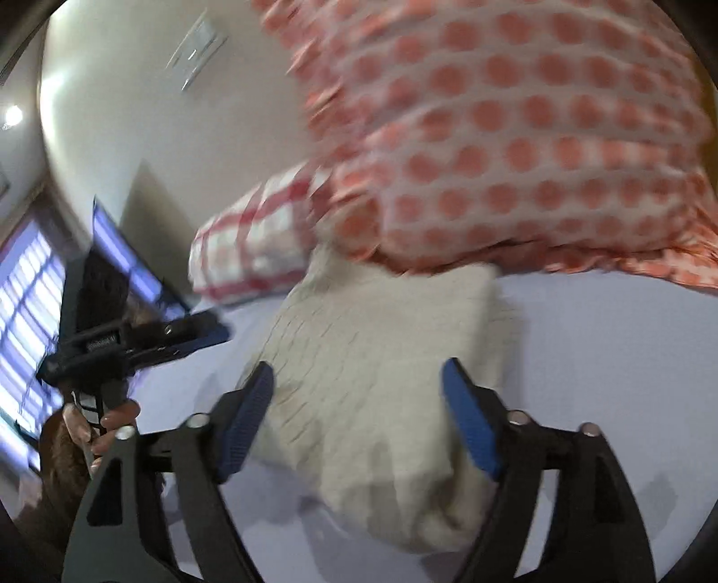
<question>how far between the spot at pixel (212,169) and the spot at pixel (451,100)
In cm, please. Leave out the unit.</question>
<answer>53.3</answer>
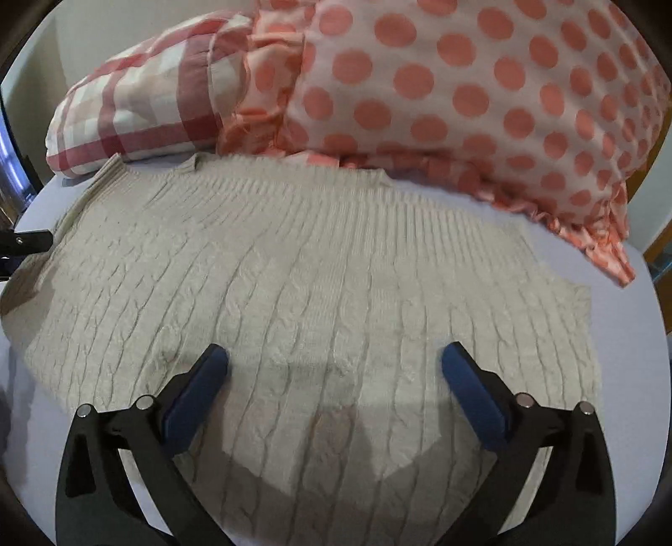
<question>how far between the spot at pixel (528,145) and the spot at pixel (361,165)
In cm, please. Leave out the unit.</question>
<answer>14.9</answer>
